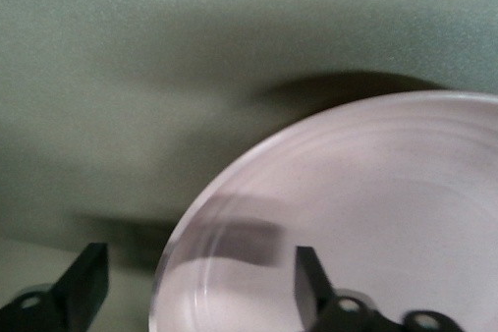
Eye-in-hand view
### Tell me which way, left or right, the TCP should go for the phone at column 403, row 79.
Not in this picture

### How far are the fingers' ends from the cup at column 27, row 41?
Not in frame

